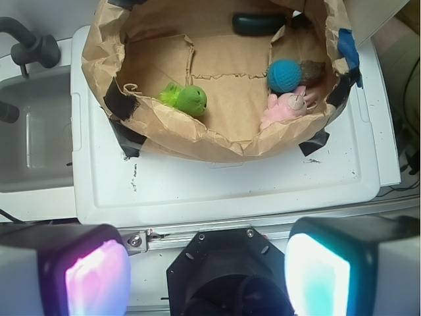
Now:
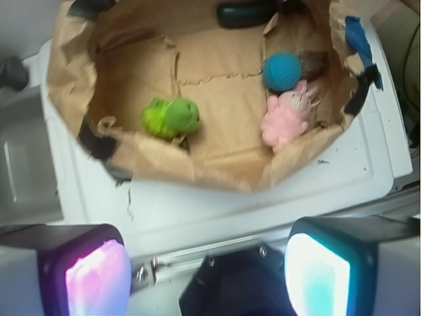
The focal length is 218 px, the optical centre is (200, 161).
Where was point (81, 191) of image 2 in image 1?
[92, 160]
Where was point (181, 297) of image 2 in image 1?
[169, 268]
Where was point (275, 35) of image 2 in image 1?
[281, 45]
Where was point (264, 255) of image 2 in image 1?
[251, 236]
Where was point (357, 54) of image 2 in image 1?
[344, 58]
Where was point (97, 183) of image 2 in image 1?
[108, 155]
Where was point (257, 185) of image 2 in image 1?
[246, 150]
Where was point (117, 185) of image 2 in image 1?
[126, 158]
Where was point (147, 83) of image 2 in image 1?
[165, 73]
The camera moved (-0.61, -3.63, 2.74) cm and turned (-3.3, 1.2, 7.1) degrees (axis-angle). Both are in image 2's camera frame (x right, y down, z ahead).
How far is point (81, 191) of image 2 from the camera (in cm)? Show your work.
Same point in image 1: (92, 160)
Lens distortion: small
With the camera's turn undone = (92, 160) rotated by (3.3, -1.2, -7.1) degrees = (86, 161)
Disparity in y = 161 - 191 = -30 px
Pixels from centre = 161 - 161 = 0 px
Depth = (focal length * move down - pixels from centre * move ahead) / disparity = (218 * (-3.63) - 0 * 2.74) / (-30) = (-791.34 - 0) / (-30) = -791.34 / (-30) = 26.4 cm
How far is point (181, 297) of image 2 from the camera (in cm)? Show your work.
Same point in image 1: (169, 268)
Lens distortion: small
With the camera's turn undone = (169, 268) rotated by (3.3, -1.2, -7.1) degrees = (178, 256)
Disparity in y = 256 - 297 = -41 px
Pixels from centre = 256 - 161 = 95 px
Depth = (focal length * move down - pixels from centre * move ahead) / disparity = (218 * (-3.63) - 95 * 2.74) / (-41) = (-791.34 - 260.3) / (-41) = -1051.64 / (-41) = 25.6 cm
